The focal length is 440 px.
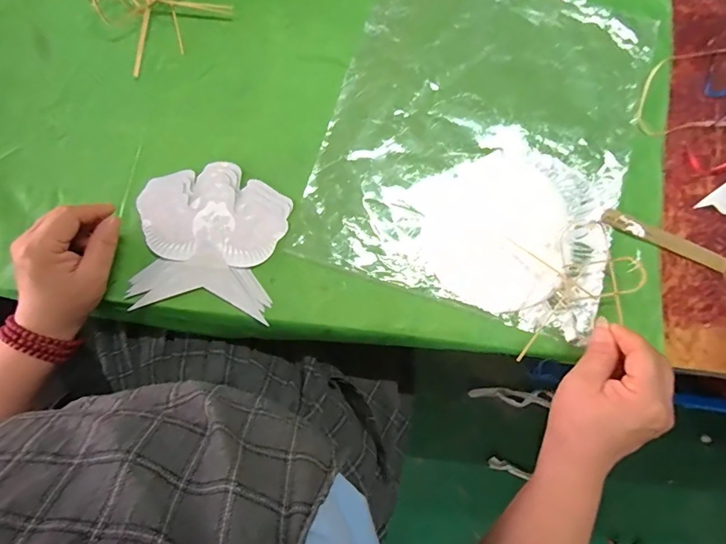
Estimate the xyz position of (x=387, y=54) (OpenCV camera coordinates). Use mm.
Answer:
(24, -222, 451)

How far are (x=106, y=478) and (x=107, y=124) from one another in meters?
0.339

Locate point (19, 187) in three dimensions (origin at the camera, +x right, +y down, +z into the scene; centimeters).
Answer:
(-33.2, -8.2, 40.5)

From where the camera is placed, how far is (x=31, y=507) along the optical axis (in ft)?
0.725

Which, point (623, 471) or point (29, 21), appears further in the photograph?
point (623, 471)

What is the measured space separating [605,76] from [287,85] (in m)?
0.321

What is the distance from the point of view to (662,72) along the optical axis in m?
0.462

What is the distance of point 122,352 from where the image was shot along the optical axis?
44.8 cm

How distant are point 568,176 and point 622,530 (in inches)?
43.13

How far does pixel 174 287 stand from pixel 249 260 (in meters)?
0.073

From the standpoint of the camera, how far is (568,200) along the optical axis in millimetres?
434

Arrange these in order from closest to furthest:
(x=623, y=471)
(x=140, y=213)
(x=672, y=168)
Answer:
1. (x=140, y=213)
2. (x=672, y=168)
3. (x=623, y=471)

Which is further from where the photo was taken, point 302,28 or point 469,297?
point 302,28

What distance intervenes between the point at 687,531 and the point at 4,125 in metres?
1.557

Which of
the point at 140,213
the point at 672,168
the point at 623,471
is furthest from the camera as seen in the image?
the point at 623,471

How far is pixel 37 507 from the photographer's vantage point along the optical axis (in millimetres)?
222

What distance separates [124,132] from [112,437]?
303 millimetres

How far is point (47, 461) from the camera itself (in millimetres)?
249

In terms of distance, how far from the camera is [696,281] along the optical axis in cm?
43.1

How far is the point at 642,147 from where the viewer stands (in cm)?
44.9

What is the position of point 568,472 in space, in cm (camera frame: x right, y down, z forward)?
(15.3, 15.1, 34.0)

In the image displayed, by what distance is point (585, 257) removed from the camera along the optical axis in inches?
16.58
